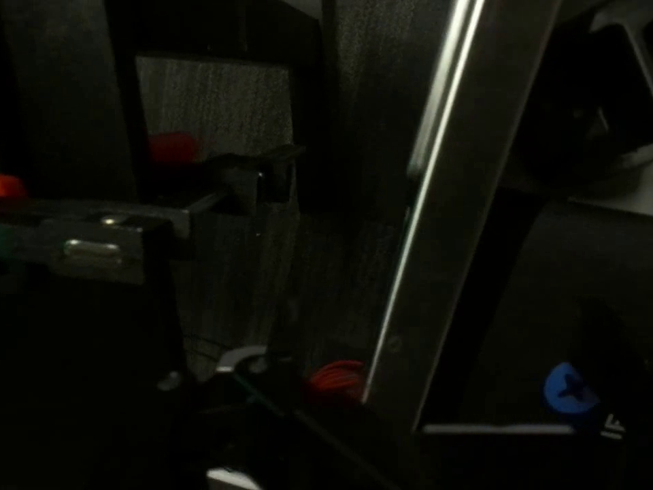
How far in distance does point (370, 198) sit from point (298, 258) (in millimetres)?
201

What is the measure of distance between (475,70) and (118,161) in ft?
0.441

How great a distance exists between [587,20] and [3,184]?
0.193 meters

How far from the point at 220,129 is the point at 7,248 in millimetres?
869

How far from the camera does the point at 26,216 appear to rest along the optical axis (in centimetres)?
17.0

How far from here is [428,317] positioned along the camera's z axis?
0.446 feet

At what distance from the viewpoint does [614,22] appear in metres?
0.129

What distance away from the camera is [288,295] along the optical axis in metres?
1.088

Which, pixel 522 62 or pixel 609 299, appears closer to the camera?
pixel 522 62

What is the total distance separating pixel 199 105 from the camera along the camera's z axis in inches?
38.91

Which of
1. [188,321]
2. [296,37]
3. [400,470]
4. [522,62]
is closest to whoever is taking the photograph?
[400,470]

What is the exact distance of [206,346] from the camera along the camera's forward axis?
1.172m

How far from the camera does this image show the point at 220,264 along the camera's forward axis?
1.093 m

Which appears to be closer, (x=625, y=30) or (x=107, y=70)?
(x=625, y=30)

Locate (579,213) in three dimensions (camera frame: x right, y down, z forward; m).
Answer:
(0.087, -0.011, 0.169)

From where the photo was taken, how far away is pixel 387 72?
0.899 meters

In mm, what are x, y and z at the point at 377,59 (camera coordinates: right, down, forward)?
(92, -333, 895)

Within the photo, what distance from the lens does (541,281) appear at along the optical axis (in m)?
0.169

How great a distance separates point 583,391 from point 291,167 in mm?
174

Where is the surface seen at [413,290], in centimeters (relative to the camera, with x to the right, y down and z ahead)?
(2.4, 1.2, 13.4)

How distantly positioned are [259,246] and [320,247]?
0.132m

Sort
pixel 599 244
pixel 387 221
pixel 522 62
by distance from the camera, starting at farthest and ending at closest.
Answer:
pixel 387 221 > pixel 599 244 > pixel 522 62

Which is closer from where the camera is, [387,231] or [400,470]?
[400,470]
